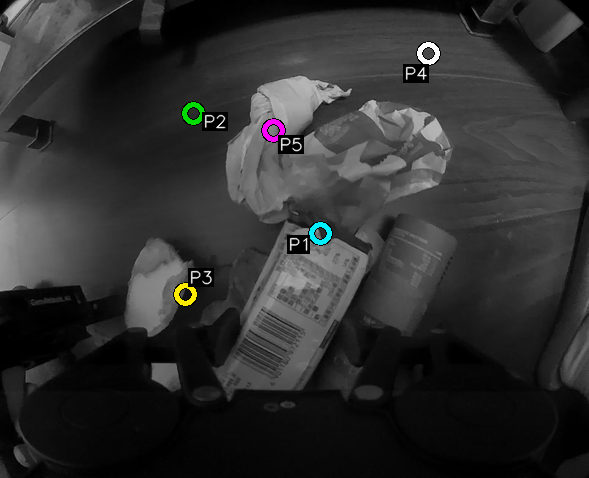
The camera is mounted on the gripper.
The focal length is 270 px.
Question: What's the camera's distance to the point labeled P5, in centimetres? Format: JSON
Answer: {"value_cm": 17.7}

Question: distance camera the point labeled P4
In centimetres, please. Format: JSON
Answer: {"value_cm": 18.4}

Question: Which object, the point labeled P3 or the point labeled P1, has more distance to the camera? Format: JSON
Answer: {"value": "point labeled P3"}

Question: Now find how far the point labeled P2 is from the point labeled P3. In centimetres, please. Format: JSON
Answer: {"value_cm": 16.5}

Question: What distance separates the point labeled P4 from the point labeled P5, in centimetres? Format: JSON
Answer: {"value_cm": 17.7}

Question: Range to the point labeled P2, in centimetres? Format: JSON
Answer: {"value_cm": 21.6}

